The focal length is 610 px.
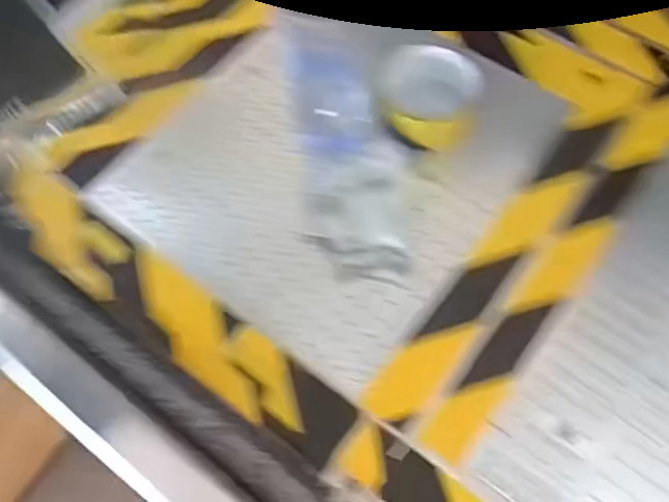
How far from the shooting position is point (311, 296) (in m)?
0.471

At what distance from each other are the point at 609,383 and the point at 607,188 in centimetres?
16.4

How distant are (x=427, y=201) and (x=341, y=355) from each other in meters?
0.148

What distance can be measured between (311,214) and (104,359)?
0.637 ft

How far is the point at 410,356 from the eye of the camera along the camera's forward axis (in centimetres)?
44.9

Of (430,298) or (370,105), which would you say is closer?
(430,298)

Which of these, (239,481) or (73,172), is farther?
(73,172)

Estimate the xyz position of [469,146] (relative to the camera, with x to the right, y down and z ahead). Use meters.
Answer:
(0.116, -0.090, 0.523)

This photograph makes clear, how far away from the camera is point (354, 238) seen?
1.578ft

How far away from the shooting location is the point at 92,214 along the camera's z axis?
0.515m

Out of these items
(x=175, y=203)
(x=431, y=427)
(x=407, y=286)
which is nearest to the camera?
(x=431, y=427)

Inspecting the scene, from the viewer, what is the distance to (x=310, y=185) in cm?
51.0

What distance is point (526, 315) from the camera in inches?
18.14

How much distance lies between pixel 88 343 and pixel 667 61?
560 millimetres

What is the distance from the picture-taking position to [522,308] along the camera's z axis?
0.460 meters

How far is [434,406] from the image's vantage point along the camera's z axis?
432mm

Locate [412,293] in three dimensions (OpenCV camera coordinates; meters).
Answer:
(0.060, 0.032, 0.469)

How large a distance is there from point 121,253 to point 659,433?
42.7 cm

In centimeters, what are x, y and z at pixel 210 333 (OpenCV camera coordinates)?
(-9.4, 6.2, 46.6)

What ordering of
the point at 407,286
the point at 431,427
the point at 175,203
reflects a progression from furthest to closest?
the point at 175,203 → the point at 407,286 → the point at 431,427

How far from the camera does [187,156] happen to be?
1.756ft

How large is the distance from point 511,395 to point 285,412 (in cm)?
16.2

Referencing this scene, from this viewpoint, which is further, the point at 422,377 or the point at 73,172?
the point at 73,172
